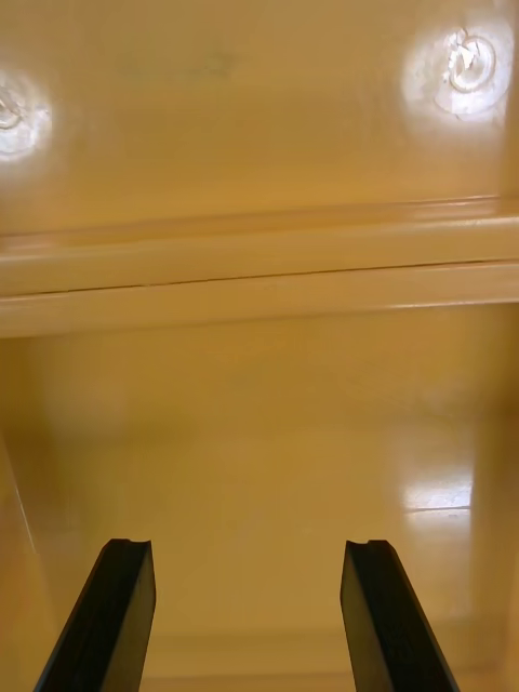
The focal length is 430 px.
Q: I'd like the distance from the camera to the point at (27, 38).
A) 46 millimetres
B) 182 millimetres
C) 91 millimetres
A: B) 182 millimetres
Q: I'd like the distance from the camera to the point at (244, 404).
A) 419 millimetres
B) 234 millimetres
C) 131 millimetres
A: B) 234 millimetres
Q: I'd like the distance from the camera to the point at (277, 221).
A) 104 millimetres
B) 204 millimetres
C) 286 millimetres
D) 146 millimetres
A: B) 204 millimetres
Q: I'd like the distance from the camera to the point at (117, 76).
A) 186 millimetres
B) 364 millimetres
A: A) 186 millimetres
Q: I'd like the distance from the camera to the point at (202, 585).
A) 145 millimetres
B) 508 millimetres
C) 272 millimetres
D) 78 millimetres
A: C) 272 millimetres
